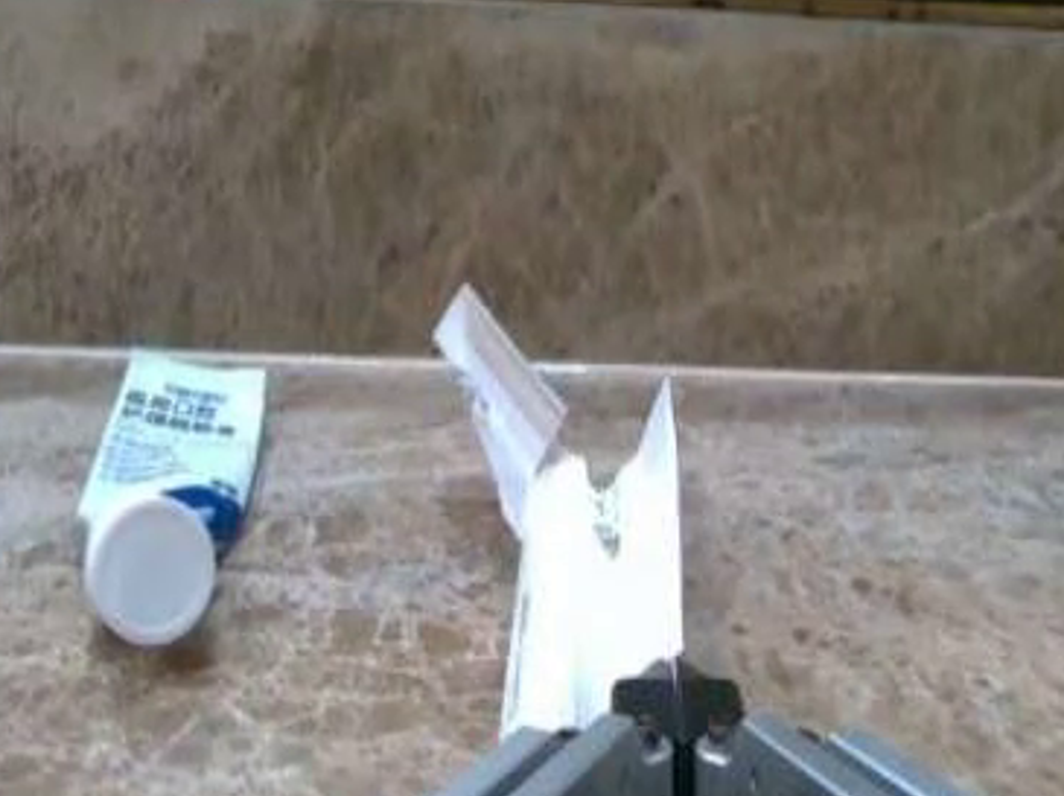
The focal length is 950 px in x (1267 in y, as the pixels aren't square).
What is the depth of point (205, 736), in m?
0.231
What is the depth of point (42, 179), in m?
0.411
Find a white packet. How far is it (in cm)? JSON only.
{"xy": [164, 500], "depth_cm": 23.9}
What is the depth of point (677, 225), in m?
0.431
